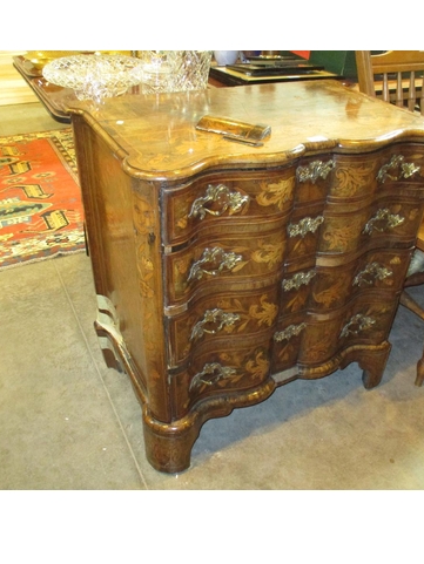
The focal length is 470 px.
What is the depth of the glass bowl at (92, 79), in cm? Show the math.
Opposite edges: (42, 76), (141, 76)
Actual size ≈ 39.4 cm
Size in the image = 141 - 42 = 99 px
Distance = focal length × actual size / size in the image = 470 × 39.4 / 99 = 187.1 cm
